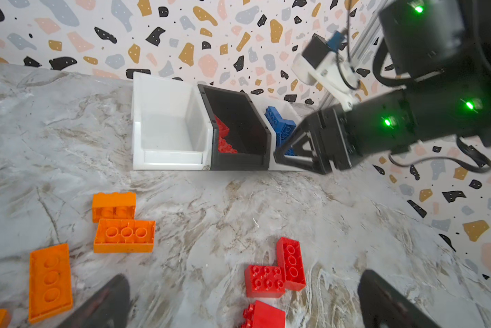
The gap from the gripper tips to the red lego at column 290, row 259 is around 10.9 inches.
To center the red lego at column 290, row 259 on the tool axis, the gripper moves 2.8 inches right and 7.6 inches down.
